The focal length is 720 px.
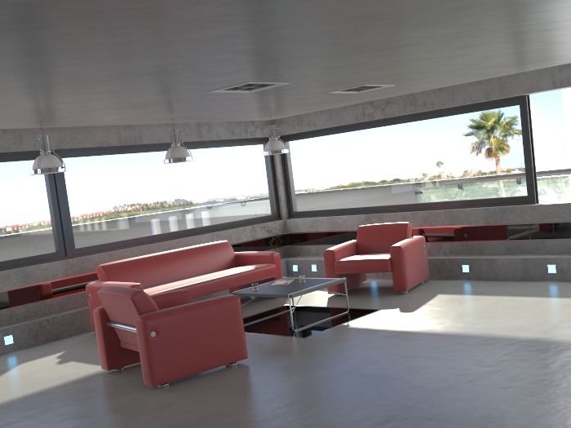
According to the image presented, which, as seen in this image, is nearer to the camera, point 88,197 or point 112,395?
point 112,395

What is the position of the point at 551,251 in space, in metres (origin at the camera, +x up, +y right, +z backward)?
(-0.51, 3.59, -9.64)

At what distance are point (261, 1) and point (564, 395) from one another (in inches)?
133

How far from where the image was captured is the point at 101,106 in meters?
7.27

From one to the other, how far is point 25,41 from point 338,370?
375 cm

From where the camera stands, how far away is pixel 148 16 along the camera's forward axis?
3.76 m

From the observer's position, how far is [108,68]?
202 inches

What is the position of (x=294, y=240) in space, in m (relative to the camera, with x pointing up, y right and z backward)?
(-0.47, 0.17, -12.89)

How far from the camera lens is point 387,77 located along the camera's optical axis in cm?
749

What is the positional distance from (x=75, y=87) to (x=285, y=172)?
736 centimetres

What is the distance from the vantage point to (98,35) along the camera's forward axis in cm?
407

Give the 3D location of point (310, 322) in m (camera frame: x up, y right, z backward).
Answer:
(-1.28, 0.30, -8.52)

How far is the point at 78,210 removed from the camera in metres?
10.2

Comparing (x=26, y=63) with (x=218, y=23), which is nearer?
(x=218, y=23)

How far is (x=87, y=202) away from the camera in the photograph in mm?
10356

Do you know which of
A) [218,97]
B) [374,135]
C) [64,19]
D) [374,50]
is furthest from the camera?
[374,135]

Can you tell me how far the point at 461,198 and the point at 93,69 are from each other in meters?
6.87

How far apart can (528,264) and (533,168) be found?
1352mm

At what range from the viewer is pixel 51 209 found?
9.94 metres

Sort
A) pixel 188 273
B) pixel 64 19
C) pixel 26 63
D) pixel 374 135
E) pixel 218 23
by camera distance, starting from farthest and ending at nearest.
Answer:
pixel 374 135 > pixel 188 273 > pixel 26 63 > pixel 218 23 > pixel 64 19

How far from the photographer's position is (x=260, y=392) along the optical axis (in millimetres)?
5956

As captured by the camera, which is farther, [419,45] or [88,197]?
[88,197]

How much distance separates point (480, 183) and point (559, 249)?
60.5 inches
